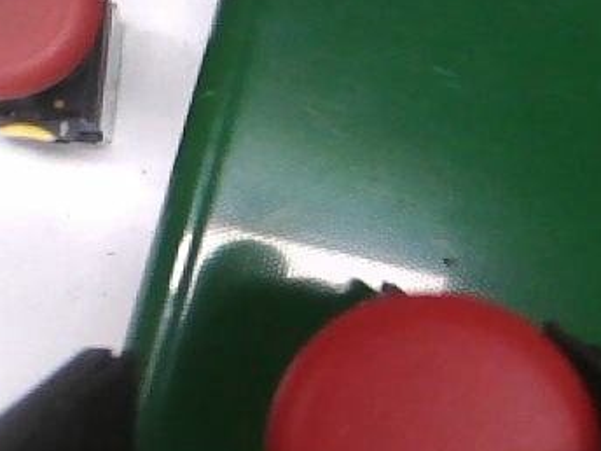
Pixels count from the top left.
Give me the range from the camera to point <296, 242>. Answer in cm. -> 17.1 cm.
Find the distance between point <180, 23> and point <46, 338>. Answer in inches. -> 3.7 in or so.
